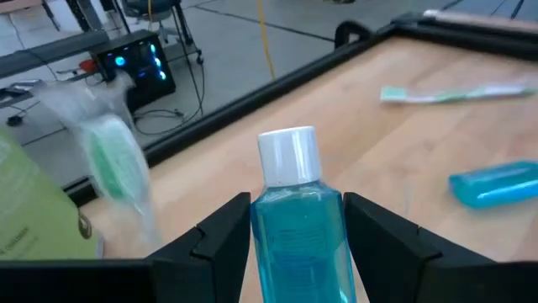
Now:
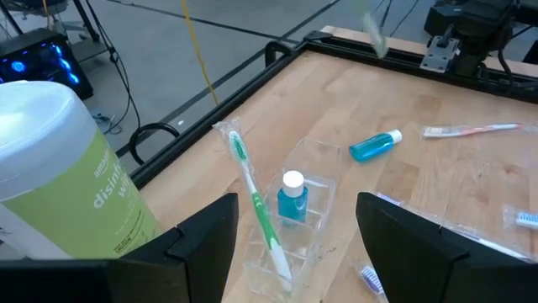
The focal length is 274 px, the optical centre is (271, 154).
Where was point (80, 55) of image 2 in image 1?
[171, 55]
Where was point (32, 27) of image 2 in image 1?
[138, 28]
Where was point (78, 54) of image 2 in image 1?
[170, 54]
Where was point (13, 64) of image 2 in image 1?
[116, 58]
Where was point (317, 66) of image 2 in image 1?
[407, 54]
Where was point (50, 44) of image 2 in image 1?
[147, 42]
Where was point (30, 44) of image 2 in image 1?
[132, 41]
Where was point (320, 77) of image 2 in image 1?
[410, 69]
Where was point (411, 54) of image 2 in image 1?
out of view
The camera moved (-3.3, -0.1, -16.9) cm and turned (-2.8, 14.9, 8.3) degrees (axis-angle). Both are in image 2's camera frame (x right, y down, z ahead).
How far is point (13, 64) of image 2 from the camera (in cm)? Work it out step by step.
Same point in image 1: (116, 58)
Lens distortion: small
Without the rotation = (116, 58) rotated by (2.8, -14.9, -8.3) degrees = (-20, 54)
Disparity in x = -20 - 13 = -33 px
Pixels from centre = -20 - 271 = -291 px
Depth = (focal length × move right - pixels from centre × move ahead) / disparity = (274 × (-3.3) - (-291) × (-16.9)) / (-33) = (-904.2 - 4917.9) / (-33) = -5822.1 / (-33) = 176.4 cm
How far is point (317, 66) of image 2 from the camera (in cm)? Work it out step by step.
Same point in image 1: (407, 54)
Lens distortion: small
Without the rotation = (407, 54) rotated by (2.8, -14.9, -8.3) degrees = (313, 35)
Disparity in y = 35 - 66 = -31 px
Pixels from centre = 35 - 154 = -119 px
Depth = (focal length × move down - pixels from centre × move ahead) / disparity = (274 × (-0.1) - (-119) × (-16.9)) / (-31) = (-27.4 - 2011.1) / (-31) = -2038.5 / (-31) = 65.8 cm
